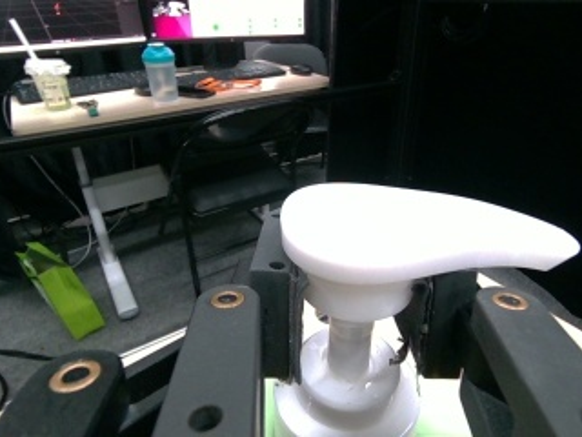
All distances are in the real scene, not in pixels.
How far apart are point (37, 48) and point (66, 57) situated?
245 mm

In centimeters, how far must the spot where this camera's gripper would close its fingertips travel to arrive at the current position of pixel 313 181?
226.7

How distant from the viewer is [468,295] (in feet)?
0.272

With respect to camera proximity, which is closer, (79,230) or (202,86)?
(202,86)

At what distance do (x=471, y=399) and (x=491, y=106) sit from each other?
1375mm

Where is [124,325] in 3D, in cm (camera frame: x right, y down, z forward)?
(-58.8, 37.8, 142.8)

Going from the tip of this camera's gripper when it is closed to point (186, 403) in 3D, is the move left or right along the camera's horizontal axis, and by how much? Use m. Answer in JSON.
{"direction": "left", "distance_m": 0.029}

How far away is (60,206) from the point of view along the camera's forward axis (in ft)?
6.106

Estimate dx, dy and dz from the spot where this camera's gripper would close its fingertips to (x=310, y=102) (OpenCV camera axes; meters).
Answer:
(0.045, -0.366, 1.113)

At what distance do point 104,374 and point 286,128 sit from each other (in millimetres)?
1288

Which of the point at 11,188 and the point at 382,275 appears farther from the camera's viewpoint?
the point at 11,188

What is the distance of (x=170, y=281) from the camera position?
1.629 metres

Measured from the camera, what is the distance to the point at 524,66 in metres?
1.120

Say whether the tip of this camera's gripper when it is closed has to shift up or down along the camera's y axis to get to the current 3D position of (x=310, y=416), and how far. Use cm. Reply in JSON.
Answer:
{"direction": "down", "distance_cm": 4.6}

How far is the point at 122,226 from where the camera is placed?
6.484ft

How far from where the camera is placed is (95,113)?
108.6 cm

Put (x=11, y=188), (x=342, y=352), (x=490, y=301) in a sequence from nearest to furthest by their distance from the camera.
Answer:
(x=490, y=301), (x=342, y=352), (x=11, y=188)

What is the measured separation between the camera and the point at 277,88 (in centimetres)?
131.8

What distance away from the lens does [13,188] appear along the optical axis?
1785 mm

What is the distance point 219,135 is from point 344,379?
1114mm

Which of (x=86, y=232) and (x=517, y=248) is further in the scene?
(x=86, y=232)

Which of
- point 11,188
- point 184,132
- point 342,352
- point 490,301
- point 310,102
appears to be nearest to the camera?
point 490,301

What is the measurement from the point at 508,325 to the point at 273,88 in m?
1.336

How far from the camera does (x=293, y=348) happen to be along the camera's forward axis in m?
0.088

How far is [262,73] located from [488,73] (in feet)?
2.532

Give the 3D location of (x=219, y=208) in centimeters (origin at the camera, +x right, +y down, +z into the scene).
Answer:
(-23.5, -3.3, 132.0)

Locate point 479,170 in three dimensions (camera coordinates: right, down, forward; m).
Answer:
(0.661, -0.169, 1.349)
